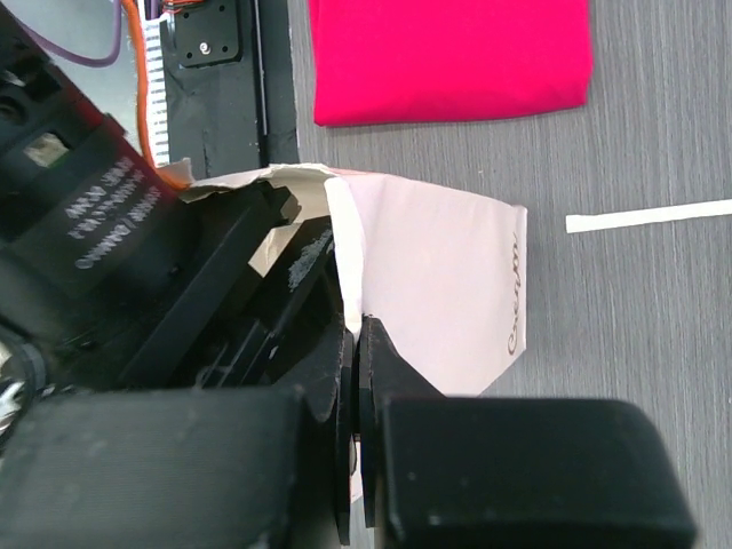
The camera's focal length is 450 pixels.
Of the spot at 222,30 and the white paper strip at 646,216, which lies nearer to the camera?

The white paper strip at 646,216, I think.

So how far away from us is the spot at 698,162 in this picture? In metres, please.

The spot at 698,162 sits about 0.372 m away.

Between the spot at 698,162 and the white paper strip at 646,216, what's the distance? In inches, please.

Around 2.3 in.

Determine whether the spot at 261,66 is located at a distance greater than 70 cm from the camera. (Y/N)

N

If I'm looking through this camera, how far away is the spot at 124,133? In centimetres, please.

Roughly 12.2 cm from the viewpoint.

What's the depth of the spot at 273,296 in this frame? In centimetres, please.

13.9 cm, roughly.

